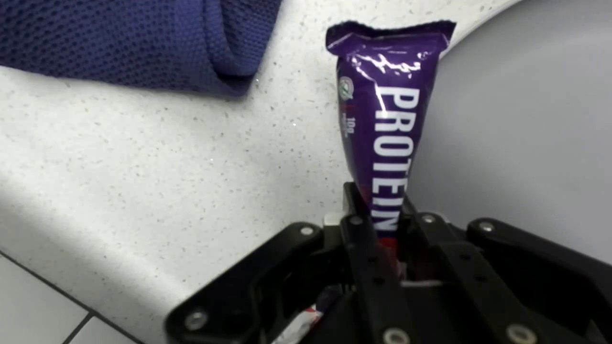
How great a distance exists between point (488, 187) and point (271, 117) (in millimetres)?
155

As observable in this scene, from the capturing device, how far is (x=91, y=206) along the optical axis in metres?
0.286

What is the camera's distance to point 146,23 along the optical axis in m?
0.199

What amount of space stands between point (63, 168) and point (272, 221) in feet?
0.556

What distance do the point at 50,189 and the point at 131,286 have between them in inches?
4.26

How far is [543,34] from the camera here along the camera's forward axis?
19.6 centimetres

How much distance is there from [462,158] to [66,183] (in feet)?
0.987

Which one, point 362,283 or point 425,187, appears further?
point 425,187

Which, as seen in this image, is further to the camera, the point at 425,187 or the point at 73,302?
the point at 73,302

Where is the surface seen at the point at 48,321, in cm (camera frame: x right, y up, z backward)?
(-23.0, -13.5, -30.7)

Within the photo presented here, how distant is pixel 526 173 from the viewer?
0.230 meters

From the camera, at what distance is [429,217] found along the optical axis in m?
0.130

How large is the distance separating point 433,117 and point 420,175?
41mm

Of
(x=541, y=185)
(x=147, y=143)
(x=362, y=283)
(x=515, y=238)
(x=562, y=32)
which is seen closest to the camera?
(x=362, y=283)

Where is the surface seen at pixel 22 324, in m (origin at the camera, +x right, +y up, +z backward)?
(-0.240, -0.131, -0.292)

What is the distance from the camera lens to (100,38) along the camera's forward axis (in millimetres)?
210

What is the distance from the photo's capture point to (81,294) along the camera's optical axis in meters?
0.329

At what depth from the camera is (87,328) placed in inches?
12.83

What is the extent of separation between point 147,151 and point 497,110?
24.2cm

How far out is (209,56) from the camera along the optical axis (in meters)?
0.197

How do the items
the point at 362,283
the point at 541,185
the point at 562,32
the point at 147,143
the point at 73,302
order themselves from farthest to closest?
the point at 73,302 > the point at 147,143 > the point at 541,185 > the point at 562,32 > the point at 362,283

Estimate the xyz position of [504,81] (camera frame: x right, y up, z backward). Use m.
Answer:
(0.117, 0.052, -0.209)
